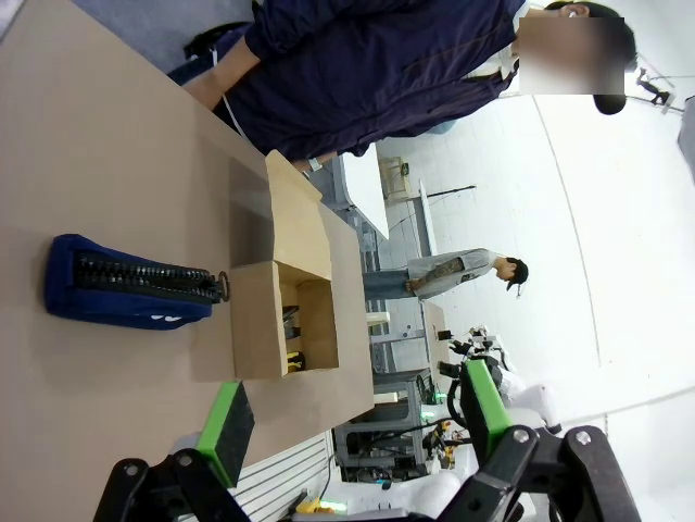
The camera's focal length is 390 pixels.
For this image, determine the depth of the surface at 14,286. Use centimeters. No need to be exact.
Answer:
27cm
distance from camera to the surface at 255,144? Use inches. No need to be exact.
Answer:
33in
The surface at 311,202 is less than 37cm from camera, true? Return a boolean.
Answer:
false
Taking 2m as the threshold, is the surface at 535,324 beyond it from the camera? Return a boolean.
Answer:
true
